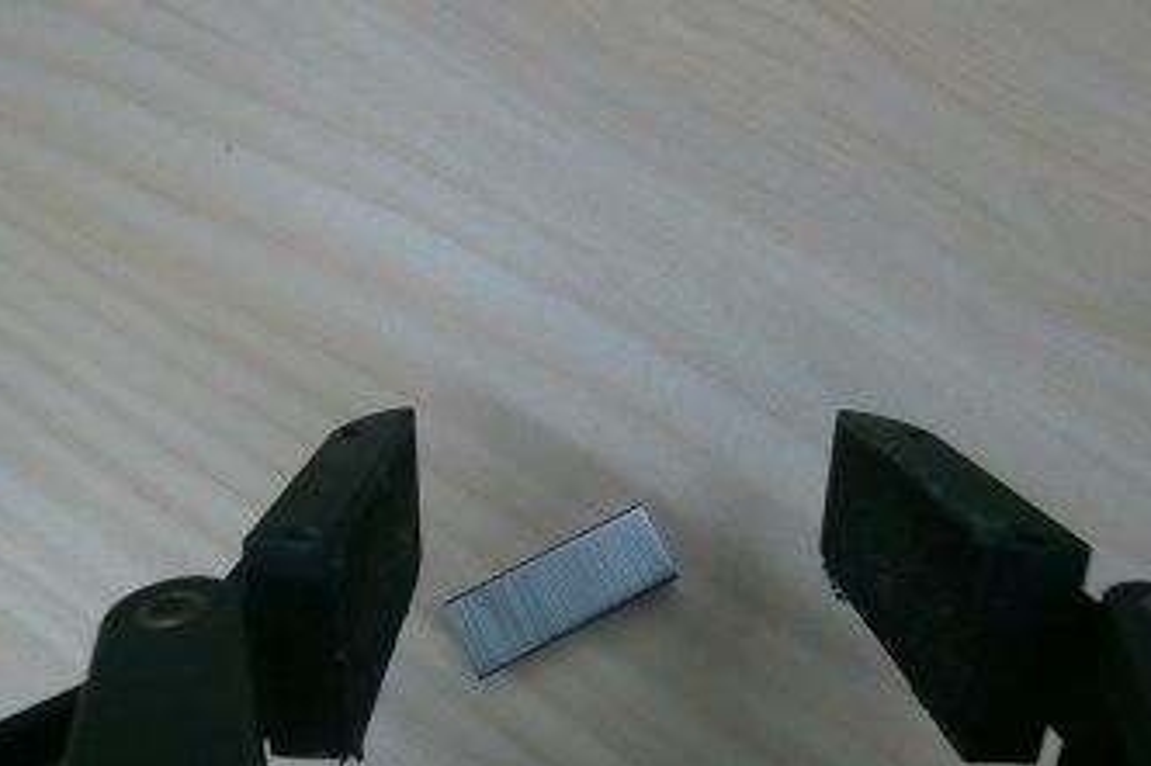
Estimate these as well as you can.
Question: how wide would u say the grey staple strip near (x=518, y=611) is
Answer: 1.2 centimeters.

